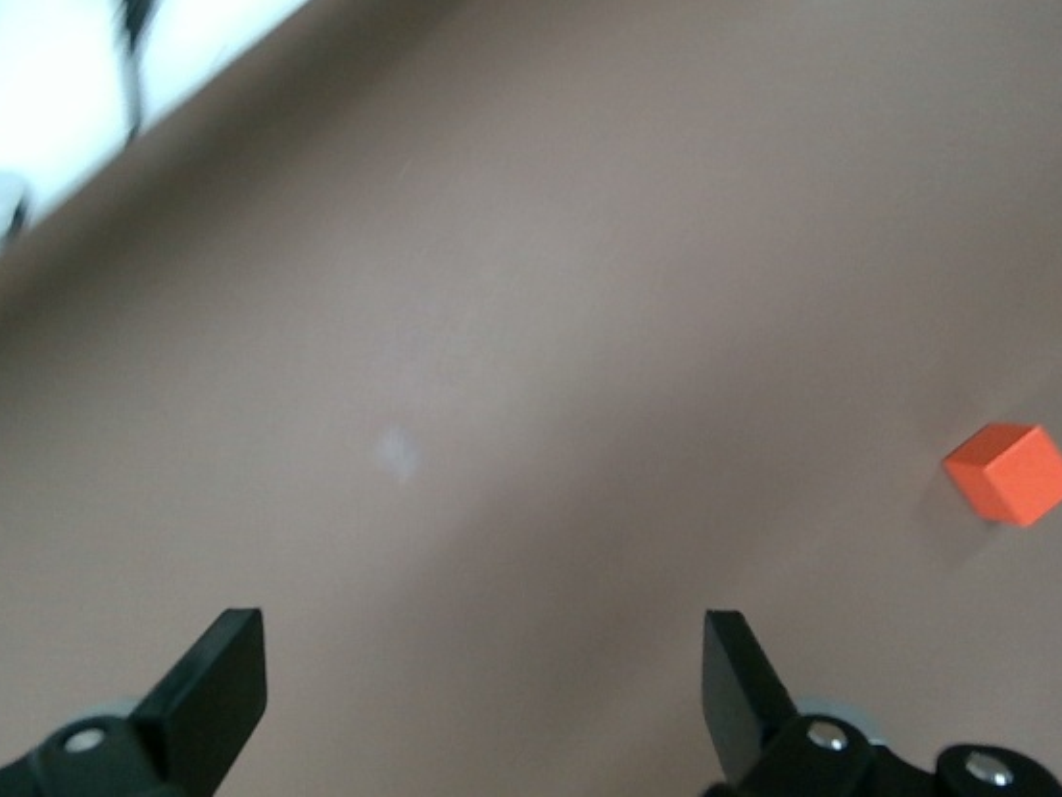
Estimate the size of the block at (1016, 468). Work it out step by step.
Actual size ≈ 6.5 cm
Edges: (972, 502), (1051, 442)
Size in pixels = √((1051 − 972)² + (502 − 442)²) = 99 px
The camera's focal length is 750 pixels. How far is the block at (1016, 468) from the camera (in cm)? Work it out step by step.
Depth = focal length × actual size ÷ size in pixels = 750 × 6.5 ÷ 99 = 49.2 cm
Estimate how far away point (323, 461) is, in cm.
50.5
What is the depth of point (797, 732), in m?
0.11
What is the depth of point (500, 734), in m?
0.50
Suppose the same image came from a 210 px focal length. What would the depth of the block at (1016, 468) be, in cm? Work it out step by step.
Depth = focal length × actual size ÷ size in pixels = 210 × 6.5 ÷ 99 = 13.8 cm
